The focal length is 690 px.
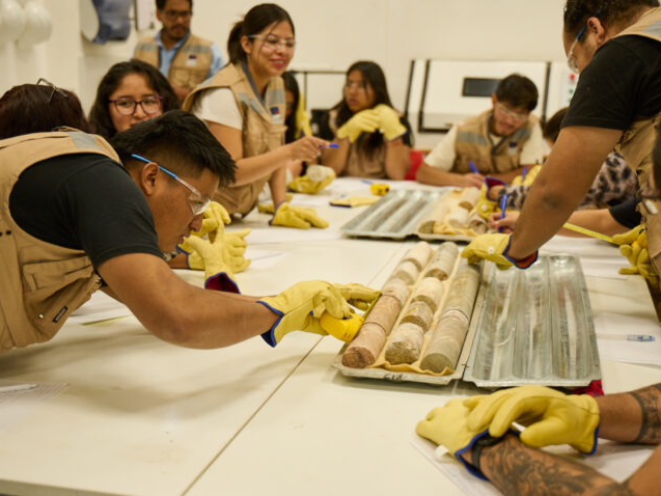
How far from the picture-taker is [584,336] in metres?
1.72

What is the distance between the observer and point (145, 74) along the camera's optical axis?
2.67 metres

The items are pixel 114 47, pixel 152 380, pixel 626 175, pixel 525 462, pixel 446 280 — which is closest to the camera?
pixel 525 462

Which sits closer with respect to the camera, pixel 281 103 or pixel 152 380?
pixel 152 380

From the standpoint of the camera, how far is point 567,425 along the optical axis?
1169mm

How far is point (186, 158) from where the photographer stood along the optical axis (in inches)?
64.2

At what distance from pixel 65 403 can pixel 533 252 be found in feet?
4.27

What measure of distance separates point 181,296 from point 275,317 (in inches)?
12.0

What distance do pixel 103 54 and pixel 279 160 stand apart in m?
2.43

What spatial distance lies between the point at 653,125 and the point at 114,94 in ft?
6.19

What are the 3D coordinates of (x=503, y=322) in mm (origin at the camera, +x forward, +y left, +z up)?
(1870, -472, -202)

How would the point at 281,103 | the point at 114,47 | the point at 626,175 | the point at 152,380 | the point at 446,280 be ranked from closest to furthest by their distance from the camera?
the point at 152,380 < the point at 446,280 < the point at 626,175 < the point at 281,103 < the point at 114,47

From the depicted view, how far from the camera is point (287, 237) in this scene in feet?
9.94

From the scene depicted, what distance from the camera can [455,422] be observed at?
126 cm

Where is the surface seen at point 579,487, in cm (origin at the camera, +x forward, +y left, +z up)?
(103, -37, -36)

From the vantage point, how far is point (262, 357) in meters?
1.73

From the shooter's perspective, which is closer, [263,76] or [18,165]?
[18,165]

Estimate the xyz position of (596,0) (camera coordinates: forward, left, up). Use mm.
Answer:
(1806, -702, 654)

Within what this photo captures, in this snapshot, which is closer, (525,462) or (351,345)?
(525,462)

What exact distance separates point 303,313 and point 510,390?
2.02 feet

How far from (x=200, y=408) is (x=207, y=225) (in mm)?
1105

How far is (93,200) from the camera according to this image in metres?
1.35

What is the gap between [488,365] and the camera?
1585 mm
